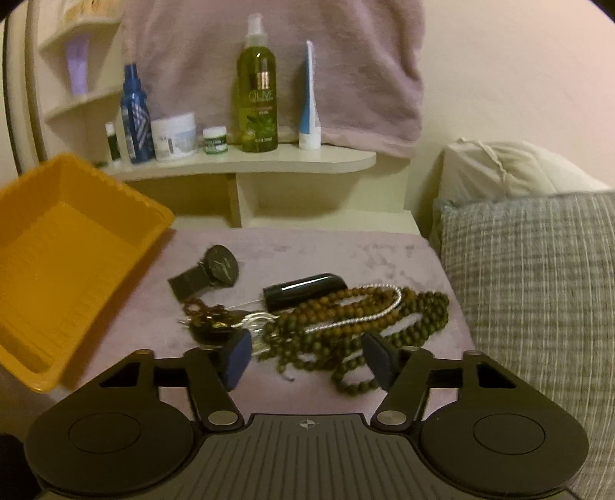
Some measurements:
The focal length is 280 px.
Which is the more faraway one, the grey plaid pillow near (538, 277) or point (113, 85)?
Point (113, 85)
What distance separates the black watch near (221, 265) from the grey plaid pillow near (538, 277)? I need it in cm.
Approx. 29.4 cm
which is deeper the black tube near (304, 289) or the blue spray bottle near (134, 115)
The blue spray bottle
